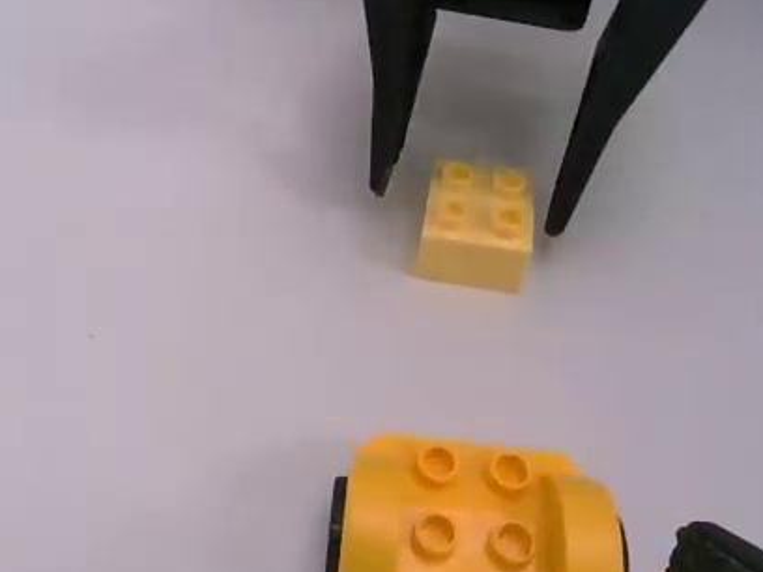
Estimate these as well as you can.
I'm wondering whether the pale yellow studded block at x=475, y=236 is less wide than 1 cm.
No.

